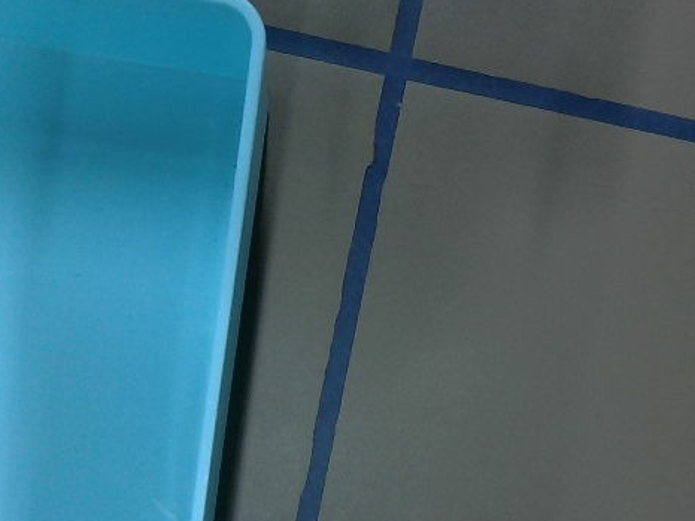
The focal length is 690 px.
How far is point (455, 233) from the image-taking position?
32.4cm

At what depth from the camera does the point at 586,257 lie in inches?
12.79

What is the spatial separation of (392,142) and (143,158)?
0.11 metres

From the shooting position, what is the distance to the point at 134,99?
31.7 centimetres

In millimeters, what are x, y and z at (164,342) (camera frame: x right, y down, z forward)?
(-85, 38, 326)

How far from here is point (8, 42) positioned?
0.32 m

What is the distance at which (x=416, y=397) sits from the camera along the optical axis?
0.33 metres

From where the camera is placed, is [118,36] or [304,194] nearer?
[118,36]

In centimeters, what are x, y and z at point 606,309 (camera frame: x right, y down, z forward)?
(12.5, 2.4, 32.7)

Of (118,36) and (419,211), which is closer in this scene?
(118,36)

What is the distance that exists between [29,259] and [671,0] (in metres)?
0.32

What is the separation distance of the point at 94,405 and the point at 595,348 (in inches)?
9.44

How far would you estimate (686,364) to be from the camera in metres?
0.33

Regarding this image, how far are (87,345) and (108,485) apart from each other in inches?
2.67

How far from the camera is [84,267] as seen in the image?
0.32 m

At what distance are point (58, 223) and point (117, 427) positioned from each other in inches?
3.87

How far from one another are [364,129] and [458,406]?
14.0 cm

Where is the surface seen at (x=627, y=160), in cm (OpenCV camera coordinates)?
(13.3, -4.7, 32.1)

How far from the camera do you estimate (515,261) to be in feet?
1.07

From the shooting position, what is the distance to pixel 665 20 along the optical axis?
317mm
